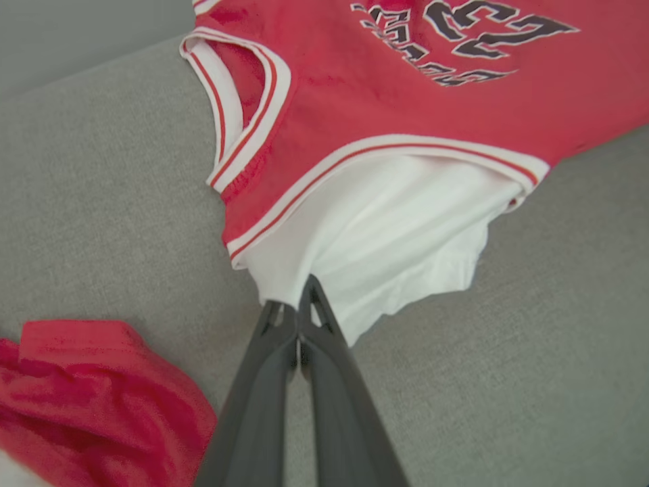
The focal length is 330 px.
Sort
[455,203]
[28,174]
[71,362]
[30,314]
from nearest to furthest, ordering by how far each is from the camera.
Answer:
1. [455,203]
2. [71,362]
3. [30,314]
4. [28,174]

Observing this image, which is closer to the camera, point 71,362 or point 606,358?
point 71,362

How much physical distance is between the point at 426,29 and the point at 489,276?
19.8cm

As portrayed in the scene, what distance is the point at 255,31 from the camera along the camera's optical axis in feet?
0.873

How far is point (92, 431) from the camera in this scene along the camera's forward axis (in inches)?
6.23

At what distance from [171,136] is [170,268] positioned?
4.06 inches

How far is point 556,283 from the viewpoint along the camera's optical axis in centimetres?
24.5

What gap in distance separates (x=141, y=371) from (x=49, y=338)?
0.201 ft

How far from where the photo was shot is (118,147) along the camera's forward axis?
240 millimetres

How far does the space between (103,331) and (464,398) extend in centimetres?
23.1

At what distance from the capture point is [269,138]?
22.2cm

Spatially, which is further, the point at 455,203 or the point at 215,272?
the point at 215,272

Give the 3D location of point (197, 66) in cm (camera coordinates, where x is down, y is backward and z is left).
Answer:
(-14.5, -26.8, 10.4)

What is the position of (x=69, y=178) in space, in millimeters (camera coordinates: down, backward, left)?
(-48, -231, 187)

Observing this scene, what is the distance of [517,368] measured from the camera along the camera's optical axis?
0.229m

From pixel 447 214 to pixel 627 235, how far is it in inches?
8.82

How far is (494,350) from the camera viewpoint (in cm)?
22.8

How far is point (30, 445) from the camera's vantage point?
142mm

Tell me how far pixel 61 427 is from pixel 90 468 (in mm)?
28

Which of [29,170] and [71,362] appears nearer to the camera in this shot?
[71,362]

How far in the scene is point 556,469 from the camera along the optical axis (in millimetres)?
221

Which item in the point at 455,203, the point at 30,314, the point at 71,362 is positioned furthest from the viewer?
the point at 30,314

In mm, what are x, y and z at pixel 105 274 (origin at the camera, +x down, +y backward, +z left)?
(21, -212, 147)
